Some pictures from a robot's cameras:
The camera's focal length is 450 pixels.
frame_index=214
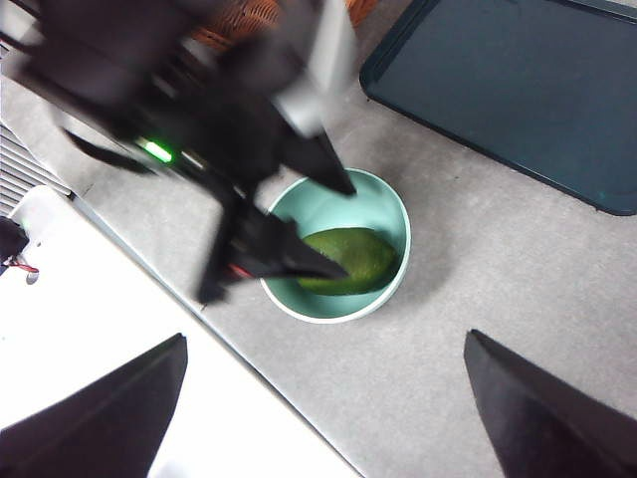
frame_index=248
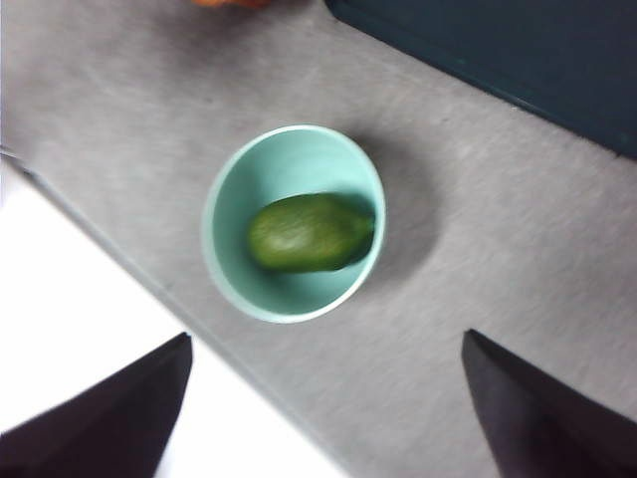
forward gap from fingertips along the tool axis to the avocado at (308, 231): 159 mm
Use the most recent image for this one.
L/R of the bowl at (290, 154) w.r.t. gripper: left
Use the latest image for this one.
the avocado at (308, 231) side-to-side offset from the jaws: 12 mm to the left
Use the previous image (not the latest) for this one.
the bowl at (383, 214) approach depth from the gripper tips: 239 mm
